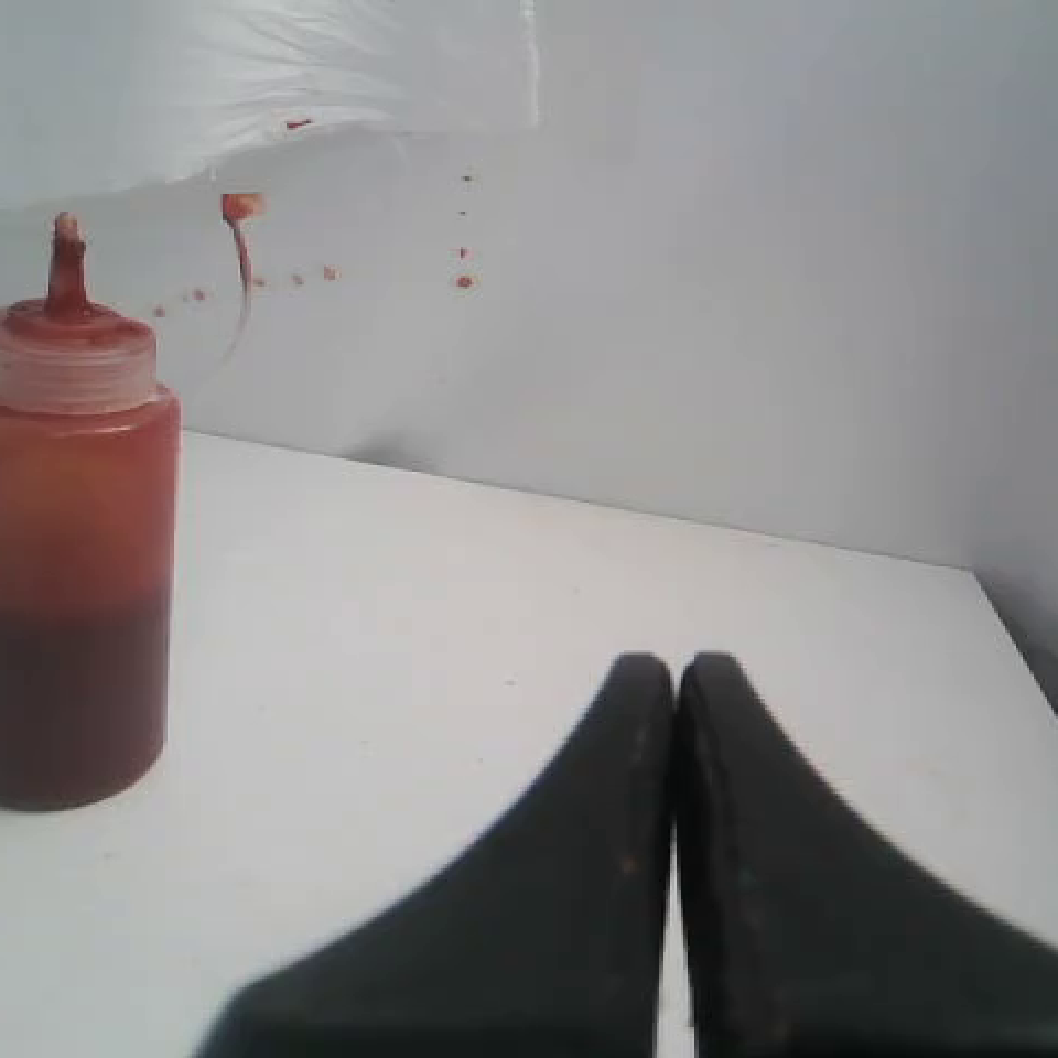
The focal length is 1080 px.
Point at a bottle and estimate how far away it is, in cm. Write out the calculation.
Pixel: (62, 563)
Edges: (67, 214), (67, 807)
Size in pixels = 807 - 214 = 593 px
Actual size ≈ 21.2 cm
Depth = focal length × actual size / size in pixels = 1080 × 21.2 / 593 = 38.6 cm
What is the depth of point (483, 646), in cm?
56.0
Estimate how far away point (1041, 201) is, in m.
0.64
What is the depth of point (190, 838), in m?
0.40
